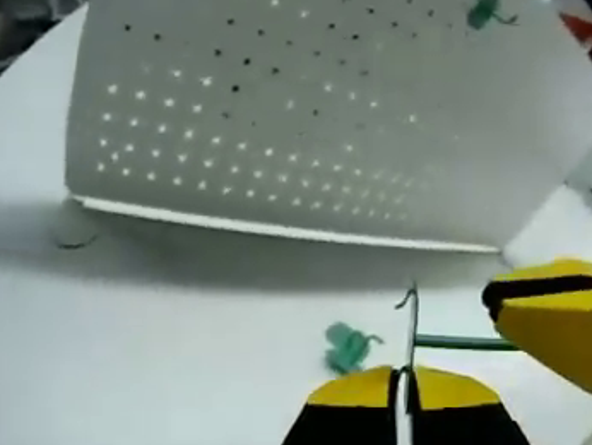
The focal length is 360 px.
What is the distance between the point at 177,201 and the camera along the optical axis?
1.161 ft

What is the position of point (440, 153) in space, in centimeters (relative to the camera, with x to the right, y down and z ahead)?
(16.7, -8.1, 39.6)

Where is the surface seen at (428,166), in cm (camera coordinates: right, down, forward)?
(15.6, -6.6, 40.9)

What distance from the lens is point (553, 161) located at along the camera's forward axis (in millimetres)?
473

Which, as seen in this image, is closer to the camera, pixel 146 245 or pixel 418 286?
pixel 146 245

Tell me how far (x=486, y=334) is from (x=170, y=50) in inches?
18.77

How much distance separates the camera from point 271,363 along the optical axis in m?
0.292

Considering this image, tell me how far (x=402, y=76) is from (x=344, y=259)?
0.223m

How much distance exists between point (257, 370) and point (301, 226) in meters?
0.188

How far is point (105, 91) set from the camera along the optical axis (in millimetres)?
257

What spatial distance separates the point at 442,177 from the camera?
0.426 meters

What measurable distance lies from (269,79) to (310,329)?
22.7 centimetres

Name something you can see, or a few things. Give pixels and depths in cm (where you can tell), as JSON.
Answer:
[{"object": "white worktop", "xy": [100, 394]}, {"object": "hook assembly", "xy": [413, 332]}, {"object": "small green hook", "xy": [351, 344], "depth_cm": 32.6}, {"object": "white perforated mounting plate", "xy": [305, 52], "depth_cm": 27.7}]

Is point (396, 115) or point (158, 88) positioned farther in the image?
point (396, 115)

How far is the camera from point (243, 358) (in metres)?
0.287

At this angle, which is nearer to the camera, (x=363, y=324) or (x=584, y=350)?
(x=584, y=350)

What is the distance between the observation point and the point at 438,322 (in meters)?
0.405

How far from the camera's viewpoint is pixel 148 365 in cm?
24.8
